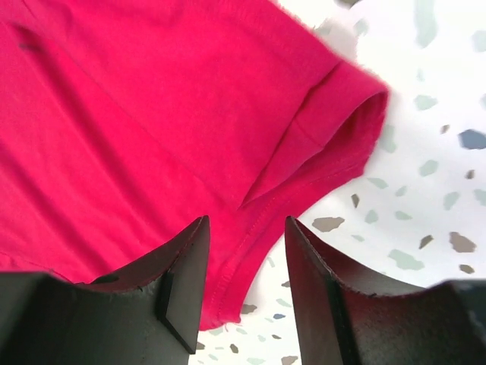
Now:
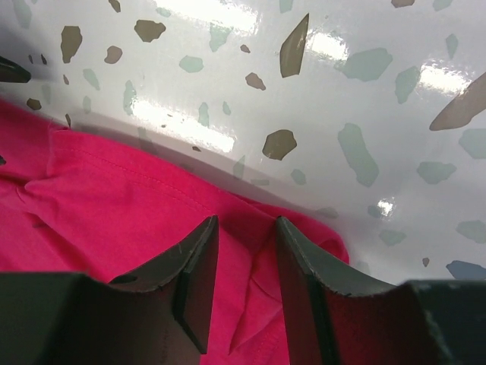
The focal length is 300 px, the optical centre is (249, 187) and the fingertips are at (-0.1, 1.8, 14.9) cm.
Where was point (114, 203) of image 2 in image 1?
[152, 24]
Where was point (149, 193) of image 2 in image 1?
[204, 14]
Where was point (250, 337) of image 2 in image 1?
[266, 192]
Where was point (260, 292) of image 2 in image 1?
[300, 134]
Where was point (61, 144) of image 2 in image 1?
out of view
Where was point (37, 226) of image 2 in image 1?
[26, 47]
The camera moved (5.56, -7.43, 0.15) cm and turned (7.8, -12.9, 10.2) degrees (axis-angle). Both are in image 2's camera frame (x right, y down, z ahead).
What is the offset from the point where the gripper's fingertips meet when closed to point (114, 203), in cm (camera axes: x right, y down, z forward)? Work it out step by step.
In image 1: (152, 24)
Lens distortion: small
Corrected for the turn = (152, 24) rotated by (-7.8, 12.9, -10.2) degrees = (205, 92)
Parallax in y = 92 - 203 = -111 px
Pixels from centre = 92 - 187 = -95 px
Depth = (focal length * move down - pixels from centre * move ahead) / parallax = (300 * (-7.43) - (-95) * 0.15) / (-111) = (-2229 - (-14.25)) / (-111) = -2214.75 / (-111) = 20.0 cm
Right of the camera = (x - centre x) * depth / focal length = (114 - 249) * 20.0 / 300 = -9.0 cm
Down from the camera = (y - centre y) * depth / focal length = (203 - 187) * 20.0 / 300 = 1.1 cm
From the fingertips = (right, down, depth) - fingertips = (-9.0, 1.1, 20.0) - (-0.1, 1.8, 14.9) = (-8.9, -0.7, 5.1) cm
If I closed now, would that point be between the fingertips? no
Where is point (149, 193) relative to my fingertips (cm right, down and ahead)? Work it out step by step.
In image 1: (204, 14)
Lens distortion: small
Corrected for the turn = (204, 14) rotated by (-7.8, 12.9, -10.2) degrees = (248, 71)
Parallax in y = 71 - 193 = -122 px
Pixels from centre = 71 - 187 = -116 px
Depth = (focal length * move down - pixels from centre * move ahead) / parallax = (300 * (-7.43) - (-116) * 0.15) / (-122) = (-2229 - (-17.4)) / (-122) = -2211.6 / (-122) = 18.1 cm
Right of the camera = (x - centre x) * depth / focal length = (149 - 249) * 18.1 / 300 = -6.0 cm
Down from the camera = (y - centre y) * depth / focal length = (193 - 187) * 18.1 / 300 = 0.4 cm
From the fingertips = (right, down, depth) - fingertips = (-6.0, 0.4, 18.1) - (-0.1, 1.8, 14.9) = (-5.9, -1.4, 3.2) cm
If I closed now, would that point be between the fingertips? no
